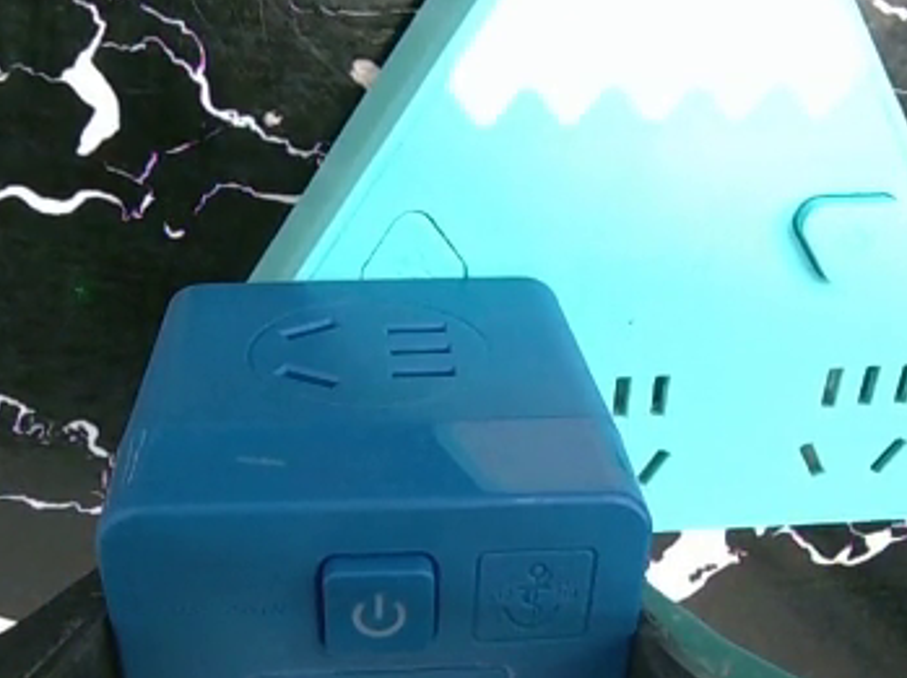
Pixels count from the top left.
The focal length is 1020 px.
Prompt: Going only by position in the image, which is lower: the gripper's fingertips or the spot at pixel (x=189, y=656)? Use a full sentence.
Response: The spot at pixel (x=189, y=656) is lower in the image.

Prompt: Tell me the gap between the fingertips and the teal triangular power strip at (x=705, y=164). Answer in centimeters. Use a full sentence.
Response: The gap between the jaw tips and the teal triangular power strip at (x=705, y=164) is about 7.8 cm.

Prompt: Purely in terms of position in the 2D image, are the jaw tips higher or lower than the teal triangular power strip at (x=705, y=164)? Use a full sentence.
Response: The jaw tips are lower in the 2D image.

